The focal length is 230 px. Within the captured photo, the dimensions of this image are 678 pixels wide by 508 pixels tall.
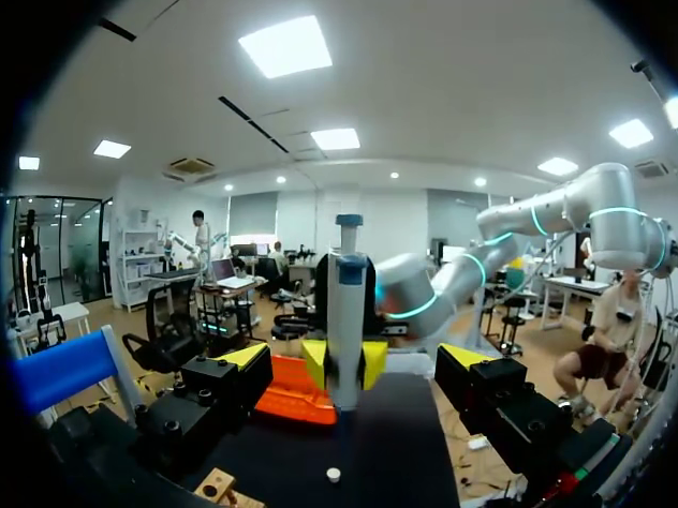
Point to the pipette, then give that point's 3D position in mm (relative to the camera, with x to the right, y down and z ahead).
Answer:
[345,316], at (4, 39, 139)

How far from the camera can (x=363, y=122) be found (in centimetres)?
245.8

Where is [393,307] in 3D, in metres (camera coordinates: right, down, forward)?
(0.098, 0.096, 0.397)

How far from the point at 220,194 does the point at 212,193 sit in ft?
0.855

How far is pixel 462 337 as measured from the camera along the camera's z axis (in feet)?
7.397

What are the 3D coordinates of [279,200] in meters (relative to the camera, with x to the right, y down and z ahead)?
(-1.554, -1.385, 5.691)

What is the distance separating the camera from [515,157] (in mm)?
2550

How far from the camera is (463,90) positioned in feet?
4.880

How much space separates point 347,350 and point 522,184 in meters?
5.214

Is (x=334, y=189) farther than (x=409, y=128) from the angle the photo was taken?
Yes

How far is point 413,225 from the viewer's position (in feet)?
16.709

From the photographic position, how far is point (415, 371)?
5.040 ft

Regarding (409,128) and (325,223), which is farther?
(325,223)

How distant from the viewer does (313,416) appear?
39.8 cm

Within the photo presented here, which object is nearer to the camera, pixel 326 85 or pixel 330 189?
pixel 326 85

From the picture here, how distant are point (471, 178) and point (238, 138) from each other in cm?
416.4

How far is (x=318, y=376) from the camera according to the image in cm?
14.6

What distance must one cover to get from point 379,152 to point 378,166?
1.239 ft
